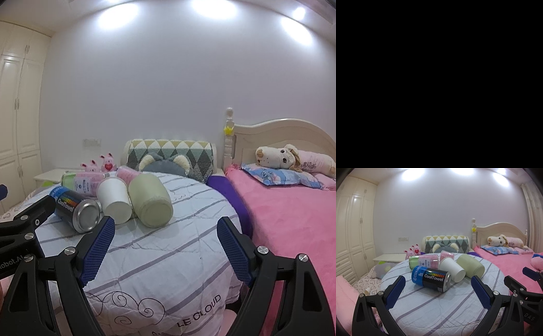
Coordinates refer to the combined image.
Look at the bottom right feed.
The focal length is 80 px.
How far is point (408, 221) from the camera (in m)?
1.337
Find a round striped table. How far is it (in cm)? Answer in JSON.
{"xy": [439, 307], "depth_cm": 16.0}
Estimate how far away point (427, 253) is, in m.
1.193
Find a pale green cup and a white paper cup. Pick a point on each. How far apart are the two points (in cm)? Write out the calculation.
Pale green cup: at (470, 268), depth ≈ 25.7 cm
White paper cup: at (452, 269), depth ≈ 25.9 cm
Gap in the image plane ≈ 6.7 cm
Depth gap = 25.9 - 25.7 = 0.2 cm
Straight-line distance = √(gap in the image plane² + depth gap²) = √(6.7² + 0.2²) = 6.7 cm
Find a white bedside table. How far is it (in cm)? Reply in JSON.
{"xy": [390, 257], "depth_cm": 136.6}
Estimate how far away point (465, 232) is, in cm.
128.6
